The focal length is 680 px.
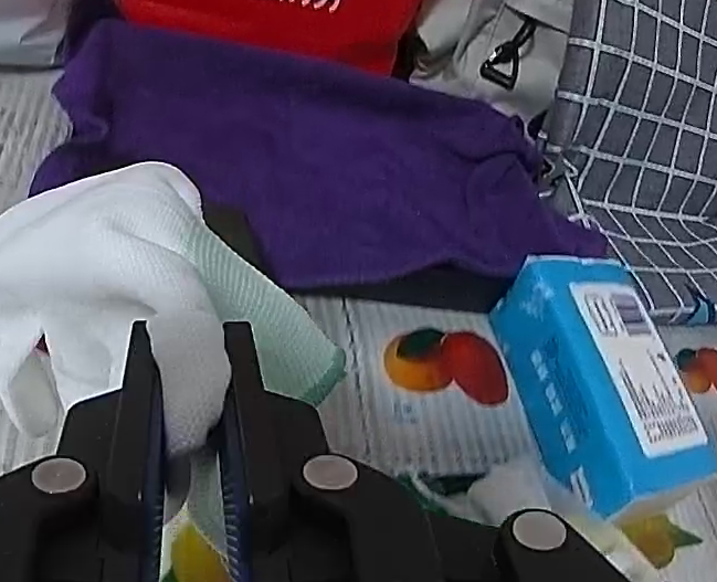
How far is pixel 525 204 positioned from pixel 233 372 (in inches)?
16.85

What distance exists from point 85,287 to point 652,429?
31.6 centimetres

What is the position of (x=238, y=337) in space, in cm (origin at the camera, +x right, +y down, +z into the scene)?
(-1.9, 0.8, 11.0)

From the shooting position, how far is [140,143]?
0.41m

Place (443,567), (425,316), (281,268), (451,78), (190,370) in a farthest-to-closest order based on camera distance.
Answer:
(451,78) → (425,316) → (281,268) → (190,370) → (443,567)

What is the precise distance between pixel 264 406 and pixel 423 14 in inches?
20.08

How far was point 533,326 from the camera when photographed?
39.0cm

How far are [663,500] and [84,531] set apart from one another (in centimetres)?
34.4

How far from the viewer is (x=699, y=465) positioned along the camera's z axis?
13.31 inches

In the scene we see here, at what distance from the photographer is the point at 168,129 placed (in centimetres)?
42.9

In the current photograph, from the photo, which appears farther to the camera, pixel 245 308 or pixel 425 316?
pixel 425 316

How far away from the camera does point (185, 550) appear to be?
0.870ft

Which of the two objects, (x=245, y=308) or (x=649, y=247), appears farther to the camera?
(x=649, y=247)

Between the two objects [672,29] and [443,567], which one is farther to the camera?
[672,29]

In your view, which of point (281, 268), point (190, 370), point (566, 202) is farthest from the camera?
point (566, 202)

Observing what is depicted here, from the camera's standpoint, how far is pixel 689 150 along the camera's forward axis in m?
0.60

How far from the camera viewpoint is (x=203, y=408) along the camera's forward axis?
4.04 inches

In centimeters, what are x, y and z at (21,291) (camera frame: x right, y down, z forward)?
(-6.5, 0.1, 12.0)

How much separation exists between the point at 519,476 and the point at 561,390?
2.02 inches

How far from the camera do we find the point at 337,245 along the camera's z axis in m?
0.37

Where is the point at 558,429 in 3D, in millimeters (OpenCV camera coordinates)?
(114, 79, 366)

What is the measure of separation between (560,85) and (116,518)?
1.681 feet

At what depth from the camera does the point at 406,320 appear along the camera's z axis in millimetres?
406
